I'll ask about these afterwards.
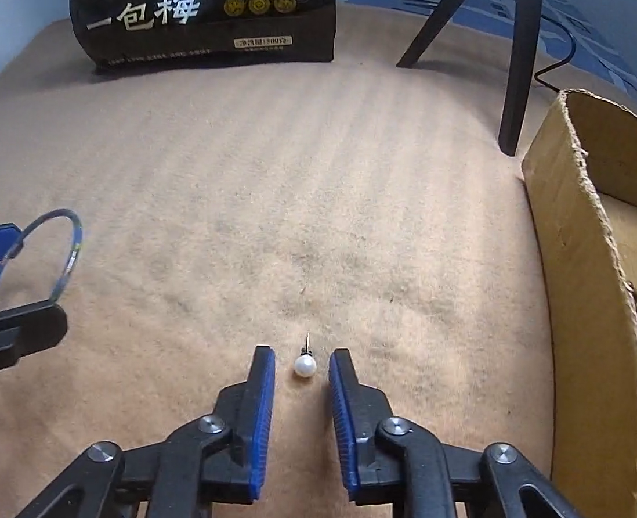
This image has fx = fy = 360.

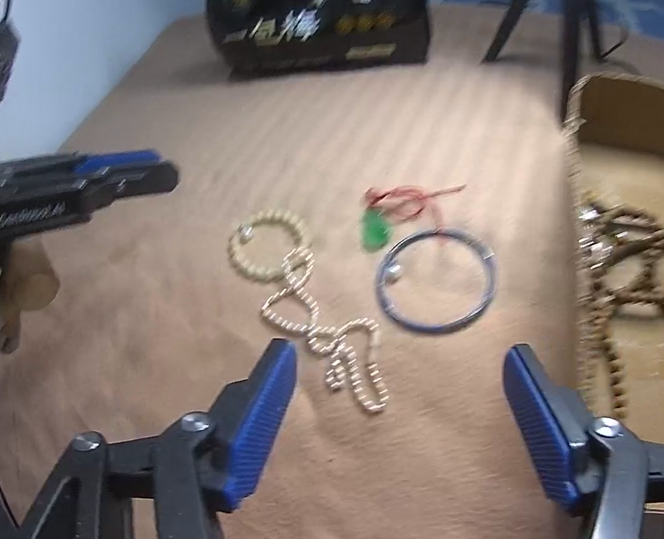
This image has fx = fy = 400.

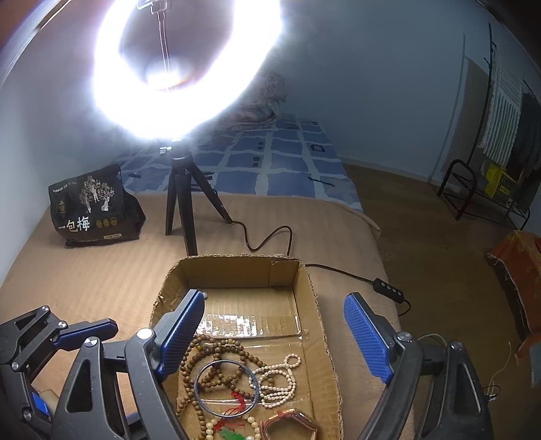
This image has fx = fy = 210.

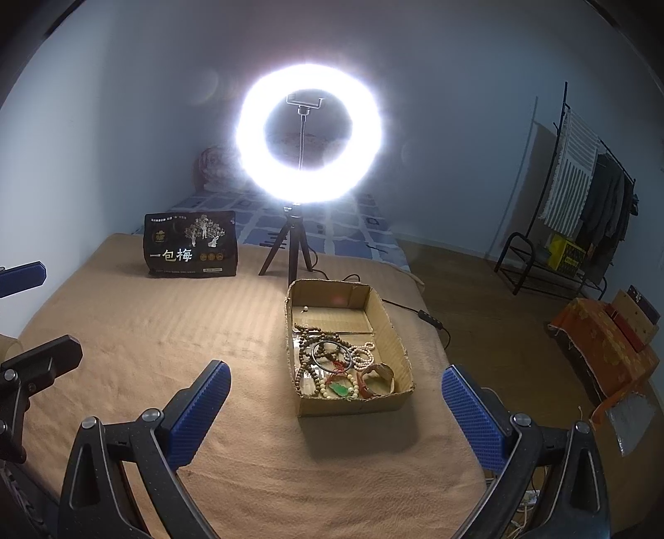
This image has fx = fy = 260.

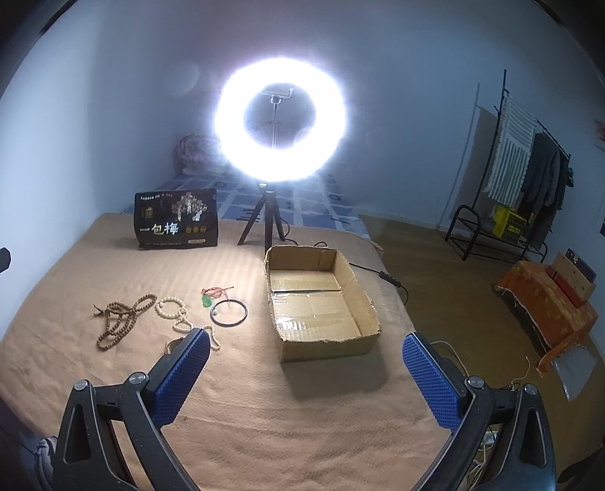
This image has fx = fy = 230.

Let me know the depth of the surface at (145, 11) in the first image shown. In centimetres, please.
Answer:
21.7
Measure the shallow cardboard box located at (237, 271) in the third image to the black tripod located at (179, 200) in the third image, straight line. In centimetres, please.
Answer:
13.0
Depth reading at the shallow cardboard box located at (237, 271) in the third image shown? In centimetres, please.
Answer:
26.9
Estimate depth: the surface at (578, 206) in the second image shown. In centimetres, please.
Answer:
15.8
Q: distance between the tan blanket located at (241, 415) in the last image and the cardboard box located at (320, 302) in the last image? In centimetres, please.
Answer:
27.4
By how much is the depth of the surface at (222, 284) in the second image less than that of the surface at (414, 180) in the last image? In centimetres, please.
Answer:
149.7
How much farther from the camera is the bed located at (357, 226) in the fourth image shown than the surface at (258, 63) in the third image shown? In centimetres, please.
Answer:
89.5
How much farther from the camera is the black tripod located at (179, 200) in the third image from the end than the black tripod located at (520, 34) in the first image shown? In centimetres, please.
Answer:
10.4
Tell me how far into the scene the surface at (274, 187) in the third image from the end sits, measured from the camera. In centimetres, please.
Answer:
53.2
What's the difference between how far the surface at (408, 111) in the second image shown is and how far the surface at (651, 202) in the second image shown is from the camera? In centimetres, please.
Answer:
11.6
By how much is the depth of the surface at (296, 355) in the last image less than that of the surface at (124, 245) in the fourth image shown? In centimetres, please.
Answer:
25.3
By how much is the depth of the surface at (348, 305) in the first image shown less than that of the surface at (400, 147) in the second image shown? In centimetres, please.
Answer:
14.8
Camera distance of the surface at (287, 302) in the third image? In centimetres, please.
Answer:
27.5
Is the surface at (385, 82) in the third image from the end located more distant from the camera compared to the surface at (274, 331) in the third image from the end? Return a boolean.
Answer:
true
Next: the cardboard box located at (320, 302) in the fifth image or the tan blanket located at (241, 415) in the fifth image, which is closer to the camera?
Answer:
tan blanket
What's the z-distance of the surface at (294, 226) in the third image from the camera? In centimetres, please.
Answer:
40.2
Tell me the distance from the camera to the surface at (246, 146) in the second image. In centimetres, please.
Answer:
34.8
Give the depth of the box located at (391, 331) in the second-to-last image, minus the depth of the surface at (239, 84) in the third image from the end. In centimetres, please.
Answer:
26.9
